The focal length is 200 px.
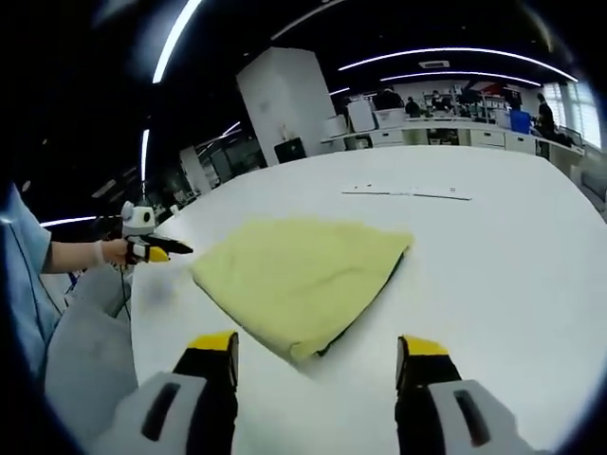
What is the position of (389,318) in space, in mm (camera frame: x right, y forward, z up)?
(69, 165, -70)

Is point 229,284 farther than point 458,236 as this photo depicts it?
Yes

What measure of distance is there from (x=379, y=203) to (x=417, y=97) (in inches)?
259.44

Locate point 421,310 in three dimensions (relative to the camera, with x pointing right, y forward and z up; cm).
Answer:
(10.0, 15.9, -6.3)

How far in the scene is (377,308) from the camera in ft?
0.590

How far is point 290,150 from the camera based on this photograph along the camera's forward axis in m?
2.509

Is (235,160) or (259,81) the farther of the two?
(235,160)

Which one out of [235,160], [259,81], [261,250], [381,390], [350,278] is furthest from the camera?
[235,160]

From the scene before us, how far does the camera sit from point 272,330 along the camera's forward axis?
0.188 meters

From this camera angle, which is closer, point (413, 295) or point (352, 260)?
point (413, 295)

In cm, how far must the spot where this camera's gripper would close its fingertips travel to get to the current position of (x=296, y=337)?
6.2

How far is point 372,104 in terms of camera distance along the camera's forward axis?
1.906 metres

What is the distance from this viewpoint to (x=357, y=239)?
0.276m

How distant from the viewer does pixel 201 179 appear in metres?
5.212

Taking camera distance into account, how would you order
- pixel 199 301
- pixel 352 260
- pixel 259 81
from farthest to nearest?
pixel 259 81 > pixel 199 301 > pixel 352 260

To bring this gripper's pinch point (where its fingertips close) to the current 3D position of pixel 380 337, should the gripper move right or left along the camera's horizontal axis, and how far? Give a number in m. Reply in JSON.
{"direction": "right", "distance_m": 0.046}

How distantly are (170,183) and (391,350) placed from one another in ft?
20.799

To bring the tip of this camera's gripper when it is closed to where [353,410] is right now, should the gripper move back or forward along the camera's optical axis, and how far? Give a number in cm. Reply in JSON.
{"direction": "back", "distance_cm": 2.4}

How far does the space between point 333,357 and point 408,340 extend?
0.275 feet

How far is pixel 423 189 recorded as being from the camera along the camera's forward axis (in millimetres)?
367

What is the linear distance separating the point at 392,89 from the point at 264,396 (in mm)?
7066

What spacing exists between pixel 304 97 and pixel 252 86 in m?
0.894

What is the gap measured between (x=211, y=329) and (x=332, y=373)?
16.4 centimetres

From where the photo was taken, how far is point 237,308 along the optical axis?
22.9cm

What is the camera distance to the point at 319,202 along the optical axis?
1.521 ft

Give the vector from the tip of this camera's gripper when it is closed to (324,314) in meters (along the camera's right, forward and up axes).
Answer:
(0.000, 0.058, -0.015)

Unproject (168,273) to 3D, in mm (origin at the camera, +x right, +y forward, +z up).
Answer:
(-366, 403, -78)
